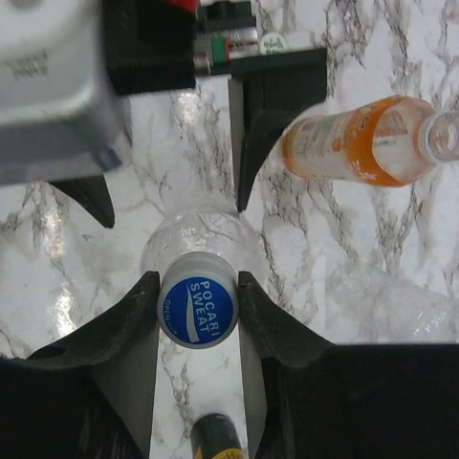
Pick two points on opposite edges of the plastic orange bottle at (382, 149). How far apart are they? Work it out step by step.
Actual span ~ 5.9 cm
Edge pixels: (371, 104), (392, 185)
Span in pixels = sqrt((392 - 371)**2 + (185 - 104)**2) = 84 px
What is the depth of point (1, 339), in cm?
40.3
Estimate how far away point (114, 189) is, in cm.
39.6
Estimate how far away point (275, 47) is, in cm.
38.7
